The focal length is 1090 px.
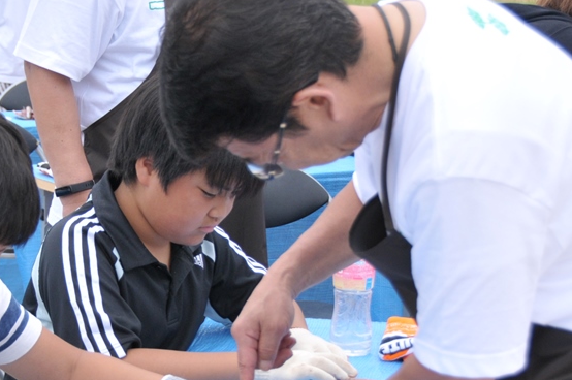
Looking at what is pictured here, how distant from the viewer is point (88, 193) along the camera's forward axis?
2632mm

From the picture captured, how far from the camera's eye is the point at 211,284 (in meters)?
2.41

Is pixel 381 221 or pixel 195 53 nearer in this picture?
pixel 195 53

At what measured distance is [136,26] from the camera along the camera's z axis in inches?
108

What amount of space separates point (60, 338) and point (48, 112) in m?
0.81

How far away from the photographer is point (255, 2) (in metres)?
1.17

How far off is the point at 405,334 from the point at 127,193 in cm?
64

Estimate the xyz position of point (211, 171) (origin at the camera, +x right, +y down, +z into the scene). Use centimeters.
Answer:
(-14, -3, 200)

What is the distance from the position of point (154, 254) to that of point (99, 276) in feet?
0.46

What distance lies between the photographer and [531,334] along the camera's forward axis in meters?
1.28

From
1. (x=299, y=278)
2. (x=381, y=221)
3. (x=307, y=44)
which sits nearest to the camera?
(x=307, y=44)

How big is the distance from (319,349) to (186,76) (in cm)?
93

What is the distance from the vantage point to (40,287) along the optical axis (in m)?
2.16

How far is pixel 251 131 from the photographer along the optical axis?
3.99ft

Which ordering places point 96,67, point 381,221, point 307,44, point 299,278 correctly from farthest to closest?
point 96,67 > point 299,278 > point 381,221 > point 307,44

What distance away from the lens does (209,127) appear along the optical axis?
4.01 ft

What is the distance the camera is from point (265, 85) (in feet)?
3.85

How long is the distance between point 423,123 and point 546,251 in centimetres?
20

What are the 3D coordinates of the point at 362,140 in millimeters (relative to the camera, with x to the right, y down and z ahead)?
(90, -58, 1322)

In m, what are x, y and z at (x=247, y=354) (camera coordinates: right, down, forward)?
(-0.06, 0.27, 1.75)

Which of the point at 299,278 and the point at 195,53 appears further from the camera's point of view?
the point at 299,278

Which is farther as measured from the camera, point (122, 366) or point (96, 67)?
point (96, 67)

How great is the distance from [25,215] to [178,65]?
594 mm
